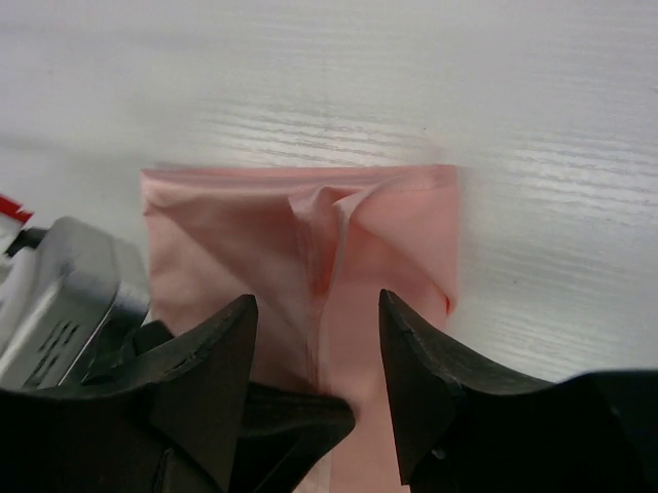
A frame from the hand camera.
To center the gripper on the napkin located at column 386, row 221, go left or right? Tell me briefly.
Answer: Measured against the claw, the napkin located at column 386, row 221 lies right.
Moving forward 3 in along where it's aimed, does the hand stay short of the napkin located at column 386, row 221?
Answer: No
